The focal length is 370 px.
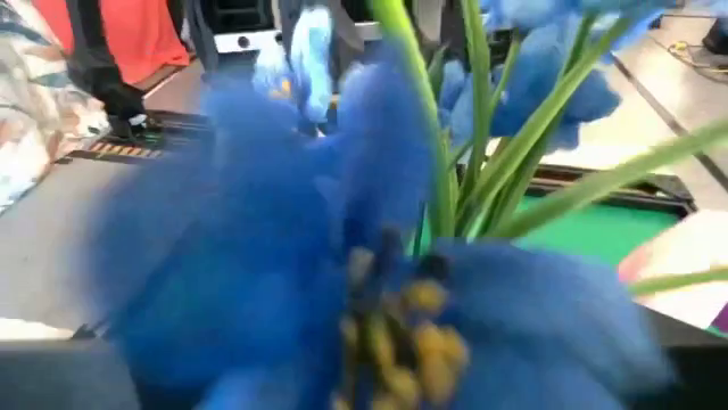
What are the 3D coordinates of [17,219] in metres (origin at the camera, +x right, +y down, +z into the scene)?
(-1.642, 0.084, 1.733)

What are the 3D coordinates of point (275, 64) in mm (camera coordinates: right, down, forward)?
(-47, -75, 200)

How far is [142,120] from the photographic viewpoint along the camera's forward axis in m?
0.707

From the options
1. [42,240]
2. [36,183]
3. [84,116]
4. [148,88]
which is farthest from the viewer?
[148,88]

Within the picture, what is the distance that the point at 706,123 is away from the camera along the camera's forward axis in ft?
7.860

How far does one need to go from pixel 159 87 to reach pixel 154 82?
8.9cm

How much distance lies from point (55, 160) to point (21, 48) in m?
0.595

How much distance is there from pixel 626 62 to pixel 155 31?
3.932 metres

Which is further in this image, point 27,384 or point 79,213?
point 79,213

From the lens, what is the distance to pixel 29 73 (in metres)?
1.981

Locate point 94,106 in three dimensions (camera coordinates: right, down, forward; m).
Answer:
(-1.788, -0.634, 2.430)

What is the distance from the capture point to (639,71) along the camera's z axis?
2997 mm

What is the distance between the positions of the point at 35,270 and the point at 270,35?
6.173 feet

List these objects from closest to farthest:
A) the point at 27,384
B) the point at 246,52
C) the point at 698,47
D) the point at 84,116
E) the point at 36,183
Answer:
1. the point at 27,384
2. the point at 246,52
3. the point at 36,183
4. the point at 84,116
5. the point at 698,47

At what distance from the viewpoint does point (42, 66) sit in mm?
2058

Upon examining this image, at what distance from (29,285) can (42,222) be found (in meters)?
0.390

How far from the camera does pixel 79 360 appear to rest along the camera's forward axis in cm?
3.4

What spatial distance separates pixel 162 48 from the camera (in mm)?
3036

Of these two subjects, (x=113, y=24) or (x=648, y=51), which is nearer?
(x=113, y=24)

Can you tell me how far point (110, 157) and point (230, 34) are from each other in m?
2.372

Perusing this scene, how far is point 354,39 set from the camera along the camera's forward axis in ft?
0.602

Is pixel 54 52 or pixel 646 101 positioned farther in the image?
pixel 646 101

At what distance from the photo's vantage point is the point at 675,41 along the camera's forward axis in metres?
3.414
